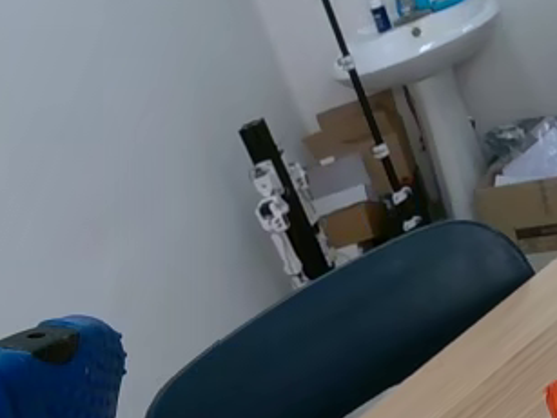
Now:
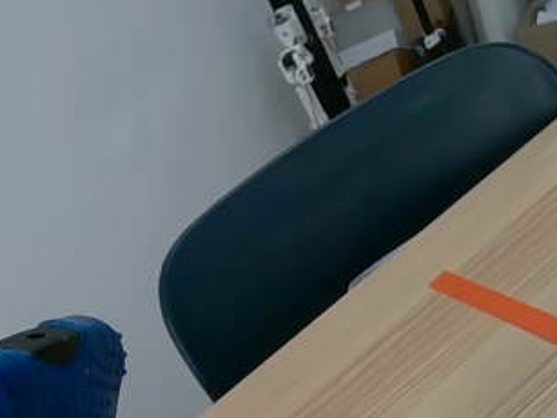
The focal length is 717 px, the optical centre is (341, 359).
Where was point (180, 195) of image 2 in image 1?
[156, 331]
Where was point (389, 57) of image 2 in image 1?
[358, 208]
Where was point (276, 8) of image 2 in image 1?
[256, 162]
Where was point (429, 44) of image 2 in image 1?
[396, 200]
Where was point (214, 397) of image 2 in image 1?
out of view
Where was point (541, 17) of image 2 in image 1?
[499, 180]
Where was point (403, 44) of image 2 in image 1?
[372, 197]
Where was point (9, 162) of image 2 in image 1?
out of view
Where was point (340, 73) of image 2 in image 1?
[313, 221]
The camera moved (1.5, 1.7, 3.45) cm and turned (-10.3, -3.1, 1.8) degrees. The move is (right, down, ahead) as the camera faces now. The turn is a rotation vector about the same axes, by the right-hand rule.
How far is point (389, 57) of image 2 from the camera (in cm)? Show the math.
Match in image 1: (358, 208)
Lens distortion: small
Corrected for the turn = (358, 208) rotated by (10.3, 3.1, -1.8) degrees = (392, 65)
Disparity in y = 65 - 57 = 8 px, too small to triangulate
Estimated depth ≈ 230.4 cm
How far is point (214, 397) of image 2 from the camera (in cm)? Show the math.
Match in image 1: out of view, so can't triangulate
Estimated depth ≈ 64.0 cm
